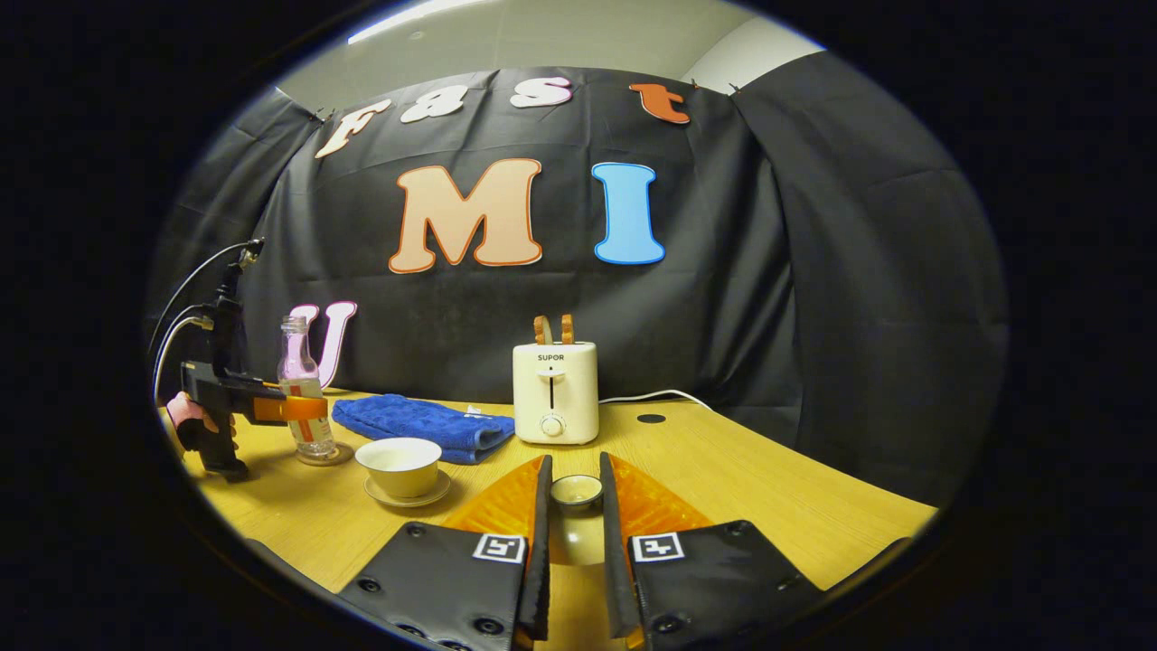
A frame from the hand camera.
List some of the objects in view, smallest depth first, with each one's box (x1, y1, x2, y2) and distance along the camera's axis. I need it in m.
1. small metal cup: [550, 475, 603, 514]; 0.111 m
2. white bowl: [354, 438, 442, 497]; 0.234 m
3. blue towel: [332, 394, 514, 465]; 0.338 m
4. white toaster: [513, 342, 599, 445]; 0.409 m
5. pink letter: [290, 301, 357, 388]; 0.589 m
6. black curtain: [242, 68, 800, 445]; 0.620 m
7. orange letter: [389, 158, 542, 273]; 0.624 m
8. blue letter: [592, 163, 665, 265]; 0.644 m

